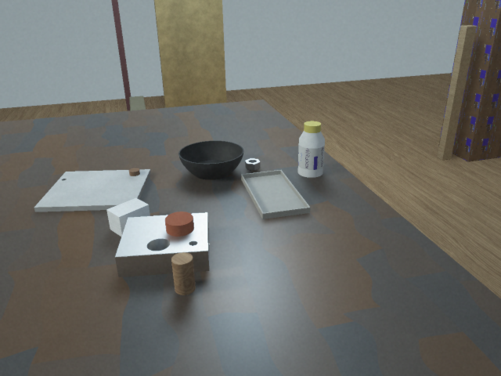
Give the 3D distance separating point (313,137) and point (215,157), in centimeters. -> 20.4
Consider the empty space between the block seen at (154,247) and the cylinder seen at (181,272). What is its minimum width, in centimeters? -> 1.9
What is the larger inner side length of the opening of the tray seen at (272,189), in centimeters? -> 14.8
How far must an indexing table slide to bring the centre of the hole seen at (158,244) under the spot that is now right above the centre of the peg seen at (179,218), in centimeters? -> 4.3
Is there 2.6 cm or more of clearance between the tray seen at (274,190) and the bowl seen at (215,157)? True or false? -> false
